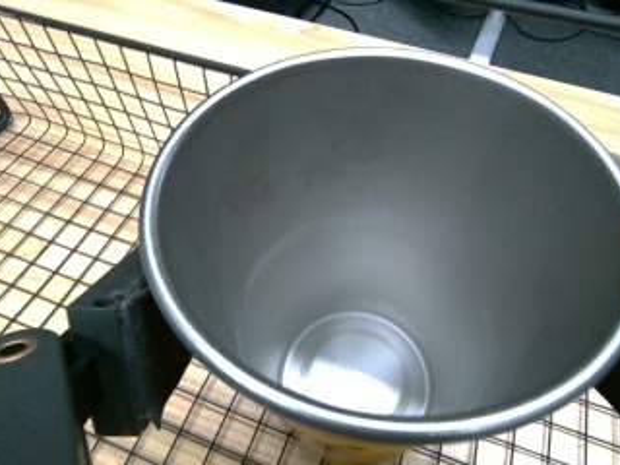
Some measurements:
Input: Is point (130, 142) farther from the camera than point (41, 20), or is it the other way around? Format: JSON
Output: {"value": "point (130, 142)"}
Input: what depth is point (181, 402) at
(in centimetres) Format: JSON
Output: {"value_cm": 16.5}
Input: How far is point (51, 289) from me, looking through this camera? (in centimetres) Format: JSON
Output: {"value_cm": 19.5}
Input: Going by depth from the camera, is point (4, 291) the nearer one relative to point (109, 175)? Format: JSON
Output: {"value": true}
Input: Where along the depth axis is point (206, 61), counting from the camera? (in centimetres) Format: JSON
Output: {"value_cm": 16.9}
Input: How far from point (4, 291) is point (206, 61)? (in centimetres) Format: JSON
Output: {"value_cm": 13.5}
